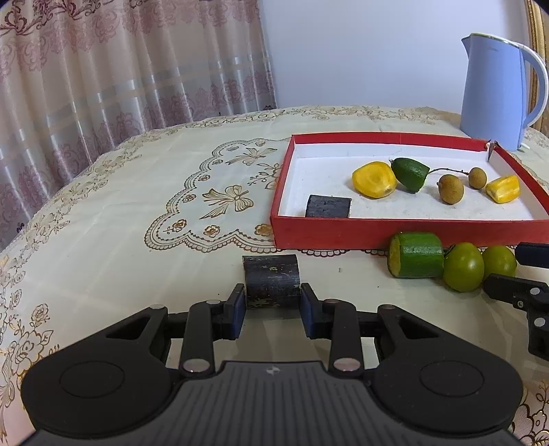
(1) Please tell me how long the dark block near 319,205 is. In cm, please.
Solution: 3.3
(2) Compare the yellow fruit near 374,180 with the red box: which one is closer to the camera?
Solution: red box
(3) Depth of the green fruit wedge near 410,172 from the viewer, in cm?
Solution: 23.1
